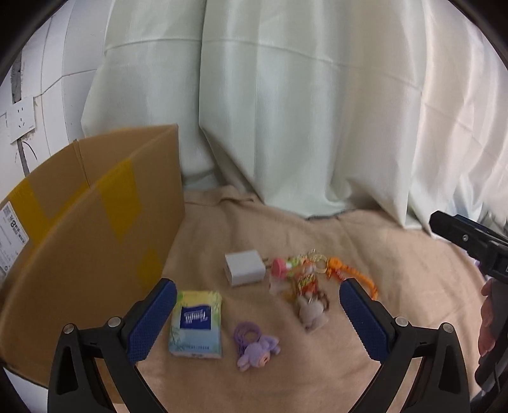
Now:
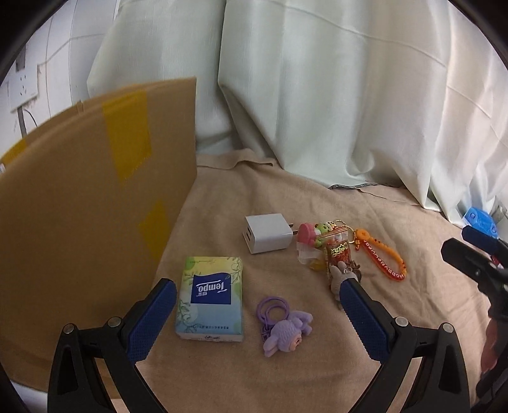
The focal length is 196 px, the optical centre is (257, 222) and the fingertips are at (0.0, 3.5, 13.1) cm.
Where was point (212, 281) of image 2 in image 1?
[196, 311]
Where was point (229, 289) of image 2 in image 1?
[209, 318]
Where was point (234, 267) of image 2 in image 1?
[214, 300]
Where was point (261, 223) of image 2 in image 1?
[238, 260]
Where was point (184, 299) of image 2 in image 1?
[175, 325]
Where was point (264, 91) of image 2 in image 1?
[241, 132]
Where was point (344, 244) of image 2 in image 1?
[312, 276]
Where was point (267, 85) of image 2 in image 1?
[244, 126]
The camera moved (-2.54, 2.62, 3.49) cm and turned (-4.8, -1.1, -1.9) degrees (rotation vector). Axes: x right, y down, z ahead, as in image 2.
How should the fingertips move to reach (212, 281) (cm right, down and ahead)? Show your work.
In image 1: (196, 311)
Lens distortion: too large to triangulate
Depth ≈ 15.5 cm
Right of the camera ≈ -3.8 cm
Down from the camera ≈ 5.0 cm
From the fingertips = (right, down, depth) − fingertips = (-3.8, 5.0, 15.5) − (0.0, 3.5, 13.1) = (-3.8, 1.5, 2.4) cm
Between the fingers? no
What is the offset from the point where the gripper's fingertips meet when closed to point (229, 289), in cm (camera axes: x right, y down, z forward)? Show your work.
In image 1: (209, 318)
Lens distortion: too large to triangulate
Depth ≈ 15.2 cm
Right of the camera ≈ -2.3 cm
Down from the camera ≈ 5.5 cm
From the fingertips = (right, down, depth) − fingertips = (-2.3, 5.5, 15.2) − (0.0, 3.5, 13.1) = (-2.3, 2.0, 2.1) cm
Between the fingers? no
